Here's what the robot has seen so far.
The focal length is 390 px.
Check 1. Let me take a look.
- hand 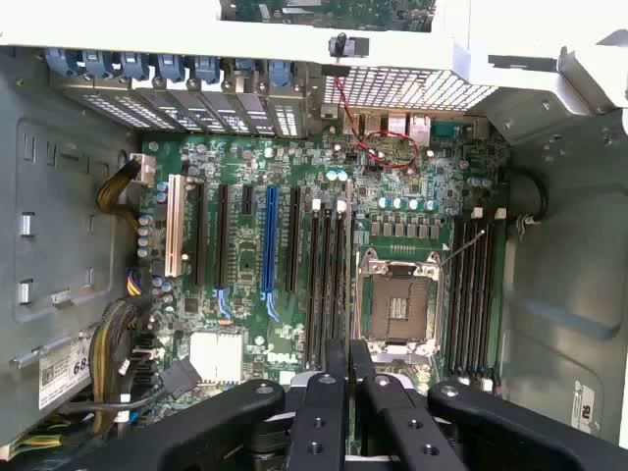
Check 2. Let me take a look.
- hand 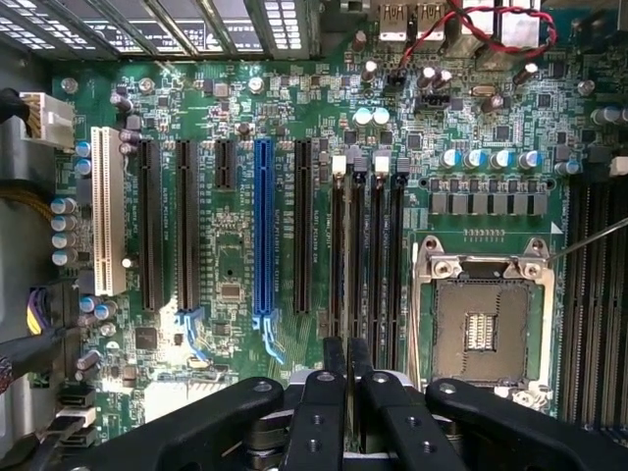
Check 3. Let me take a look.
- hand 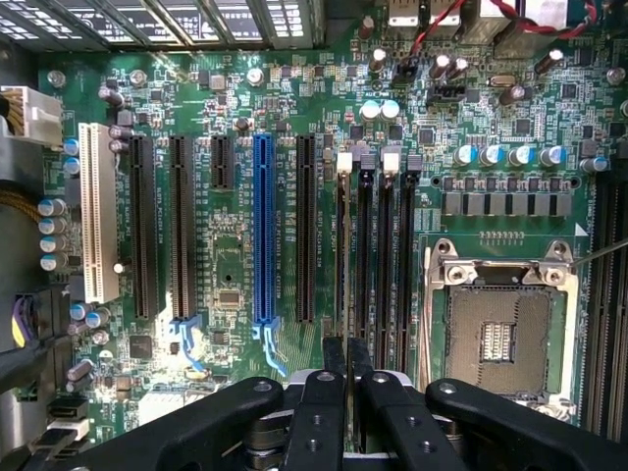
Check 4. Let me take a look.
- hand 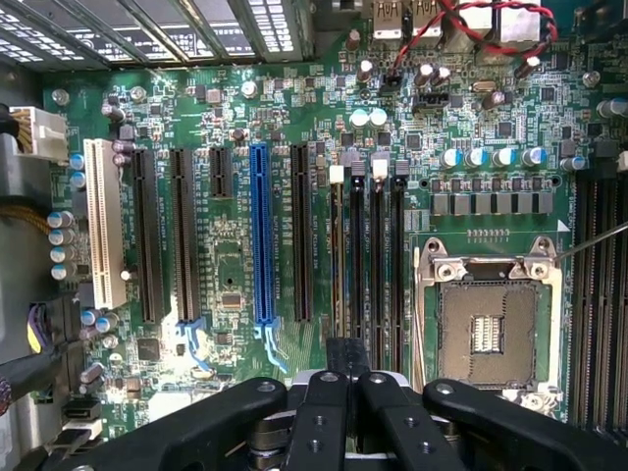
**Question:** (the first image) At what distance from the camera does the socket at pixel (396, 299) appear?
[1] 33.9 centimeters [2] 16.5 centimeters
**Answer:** 1

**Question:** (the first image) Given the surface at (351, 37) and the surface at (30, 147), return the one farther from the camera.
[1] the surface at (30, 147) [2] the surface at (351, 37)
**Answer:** 1

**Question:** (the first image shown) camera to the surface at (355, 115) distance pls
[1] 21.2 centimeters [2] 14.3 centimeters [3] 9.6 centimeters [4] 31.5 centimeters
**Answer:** 4

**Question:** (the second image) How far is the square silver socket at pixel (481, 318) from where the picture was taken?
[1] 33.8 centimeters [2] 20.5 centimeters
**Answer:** 2

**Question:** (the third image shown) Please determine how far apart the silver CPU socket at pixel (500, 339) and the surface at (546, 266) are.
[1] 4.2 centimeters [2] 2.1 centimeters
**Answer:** 1

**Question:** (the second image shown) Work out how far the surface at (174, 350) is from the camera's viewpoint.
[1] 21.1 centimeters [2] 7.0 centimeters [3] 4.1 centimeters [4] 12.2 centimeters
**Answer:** 1

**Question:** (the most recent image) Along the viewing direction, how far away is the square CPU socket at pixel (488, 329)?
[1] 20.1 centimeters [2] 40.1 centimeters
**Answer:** 1

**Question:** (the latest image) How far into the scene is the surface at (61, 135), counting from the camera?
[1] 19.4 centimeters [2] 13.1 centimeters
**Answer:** 1

